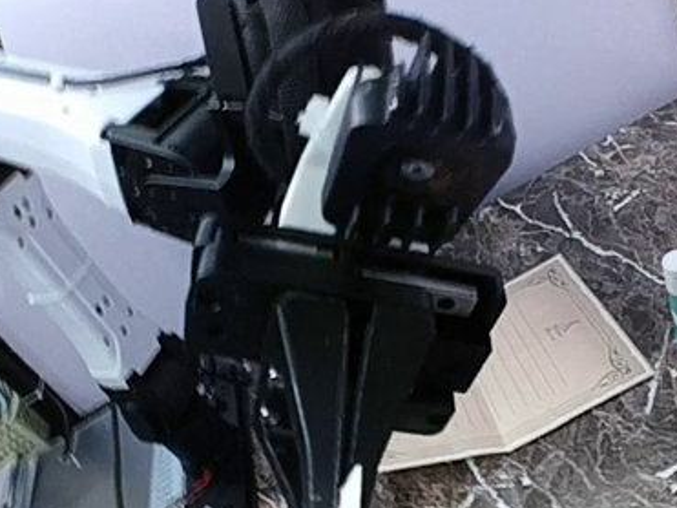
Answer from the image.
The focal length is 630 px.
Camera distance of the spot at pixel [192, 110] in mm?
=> 290
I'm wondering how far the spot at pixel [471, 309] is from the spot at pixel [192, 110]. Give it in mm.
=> 169
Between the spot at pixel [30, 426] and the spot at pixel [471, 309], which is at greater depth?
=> spot at pixel [30, 426]
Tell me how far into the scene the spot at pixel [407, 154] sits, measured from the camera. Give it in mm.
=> 135
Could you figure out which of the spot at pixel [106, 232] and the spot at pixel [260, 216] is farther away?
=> spot at pixel [106, 232]
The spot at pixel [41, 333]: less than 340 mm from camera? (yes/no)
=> no
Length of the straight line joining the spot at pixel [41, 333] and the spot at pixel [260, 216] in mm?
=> 600
